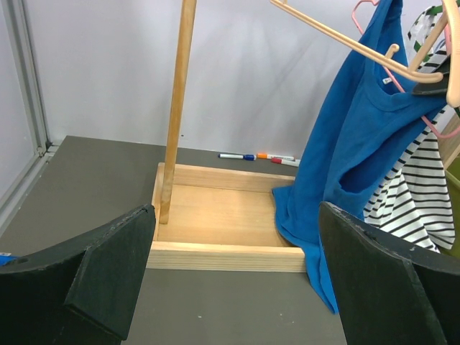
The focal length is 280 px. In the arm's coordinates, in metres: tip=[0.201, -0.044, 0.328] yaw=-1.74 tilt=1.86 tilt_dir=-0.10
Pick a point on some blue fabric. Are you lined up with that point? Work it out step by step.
Blue fabric: pixel (368, 122)
Spot straight below the gripper: below the picture
Offset right in the picture: about 0.186 m
Offset up in the picture: about 0.243 m
Picture right, in the arm's axes = (cos(yaw), sin(yaw)) = (cos(-1.74), sin(-1.74)) = (-0.168, -0.986)
Picture up, in the arm's axes = (-sin(yaw), cos(yaw)) = (0.986, -0.168)
Move = offset right * picture right + offset up * picture up = 0.186 * (-0.168, -0.986) + 0.243 * (0.986, -0.168) = (0.208, -0.224) m
Target = tip + move = (0.201, -0.044) + (0.208, -0.224) = (0.409, -0.268) m
Distance to move = sqrt(0.208^2 + (-0.224)^2) = 0.306 m
Lined up (within 0.02 m)? 0.306 >= 0.02, so no
